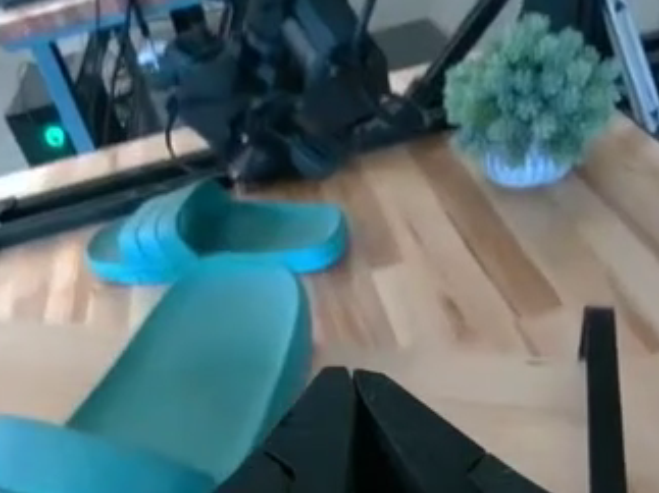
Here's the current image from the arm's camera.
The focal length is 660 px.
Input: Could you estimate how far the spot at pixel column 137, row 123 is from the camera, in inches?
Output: 93.9
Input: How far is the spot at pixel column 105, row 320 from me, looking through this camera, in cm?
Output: 59.5
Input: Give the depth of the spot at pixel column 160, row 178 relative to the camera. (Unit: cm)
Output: 76.5
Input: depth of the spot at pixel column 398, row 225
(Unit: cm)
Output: 63.4
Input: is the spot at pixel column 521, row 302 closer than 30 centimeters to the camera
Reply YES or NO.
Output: NO.
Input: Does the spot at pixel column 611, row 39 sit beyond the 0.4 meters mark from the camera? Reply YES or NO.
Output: YES.
